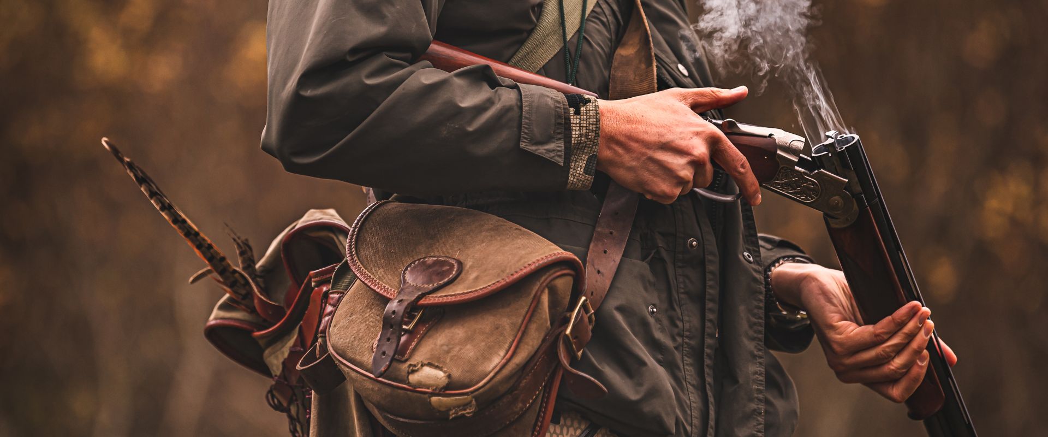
Which of these is closer to the viewer: the bag flap or the barred feather located at (188, 231)?

the bag flap

